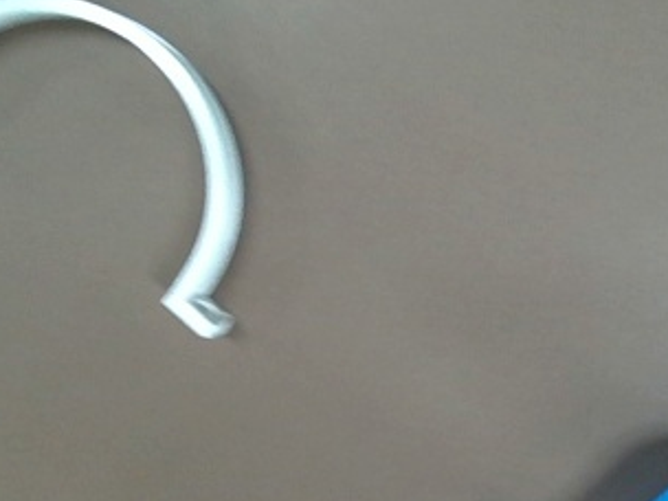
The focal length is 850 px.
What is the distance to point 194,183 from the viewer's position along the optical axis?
408 millimetres

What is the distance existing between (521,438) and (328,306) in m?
0.12

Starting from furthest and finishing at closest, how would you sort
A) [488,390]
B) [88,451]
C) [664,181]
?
[88,451] > [488,390] > [664,181]

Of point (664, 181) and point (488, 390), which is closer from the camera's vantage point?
point (664, 181)

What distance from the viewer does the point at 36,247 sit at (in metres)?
0.42

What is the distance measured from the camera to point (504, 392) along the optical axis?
406 millimetres

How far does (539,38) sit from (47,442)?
0.31m

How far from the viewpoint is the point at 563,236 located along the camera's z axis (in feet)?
1.28

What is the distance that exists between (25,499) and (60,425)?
0.05m

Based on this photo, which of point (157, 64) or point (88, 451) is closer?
point (157, 64)

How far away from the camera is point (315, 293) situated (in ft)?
1.34

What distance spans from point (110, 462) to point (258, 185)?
0.527ft

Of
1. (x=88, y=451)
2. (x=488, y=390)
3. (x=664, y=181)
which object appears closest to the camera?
(x=664, y=181)

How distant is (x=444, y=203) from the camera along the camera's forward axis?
1.297ft

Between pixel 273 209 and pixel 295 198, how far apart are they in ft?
0.04

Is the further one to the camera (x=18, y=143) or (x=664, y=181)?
(x=18, y=143)

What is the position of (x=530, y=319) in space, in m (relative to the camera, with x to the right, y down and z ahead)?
(0.094, 0.033, 0.399)

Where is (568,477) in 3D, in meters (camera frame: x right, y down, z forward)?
(0.117, 0.113, 0.410)

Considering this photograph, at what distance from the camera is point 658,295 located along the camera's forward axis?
0.39 m

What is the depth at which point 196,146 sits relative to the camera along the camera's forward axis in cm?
40.5

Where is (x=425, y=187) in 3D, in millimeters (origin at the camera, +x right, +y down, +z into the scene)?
(43, -29, 395)

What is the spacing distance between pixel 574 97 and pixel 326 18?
11.7 cm

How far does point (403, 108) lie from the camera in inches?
15.39
